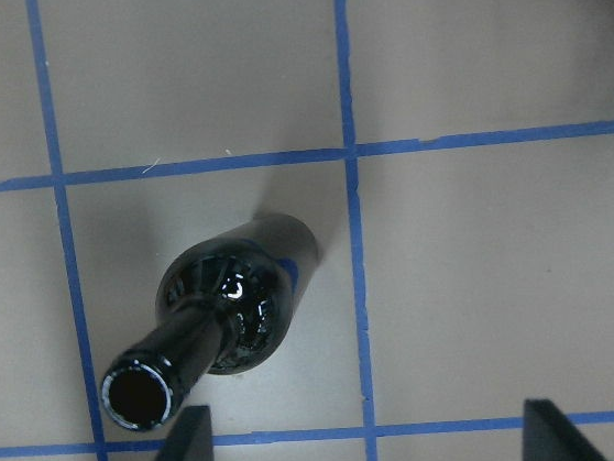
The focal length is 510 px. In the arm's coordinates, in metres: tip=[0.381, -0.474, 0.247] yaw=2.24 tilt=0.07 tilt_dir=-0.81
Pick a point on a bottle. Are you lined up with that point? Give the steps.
Bottle: at (230, 314)
Going straight down, the gripper lands at: (362, 265)
Offset right in the picture ≈ -0.057 m
Offset up in the picture ≈ 0.015 m (as if seen from straight overhead; perspective puts the point's pixel below the landing spot)
Picture right, in the arm's axes = (cos(yaw), sin(yaw)) = (cos(2.24), sin(2.24)) = (-0.620, 0.784)
Picture up, in the arm's axes = (-sin(yaw), cos(yaw)) = (-0.784, -0.620)
Move = offset right · picture right + offset up · picture up = -0.057 · (-0.620, 0.784) + 0.015 · (-0.784, -0.620) = (0.024, -0.054) m
Target = tip + move = (0.381, -0.474) + (0.024, -0.054) = (0.405, -0.528) m
Length of the move = √(0.024² + (-0.054)²) = 0.059 m
Lined up (within 0.02 m)? 0.059 ≥ 0.02, so no
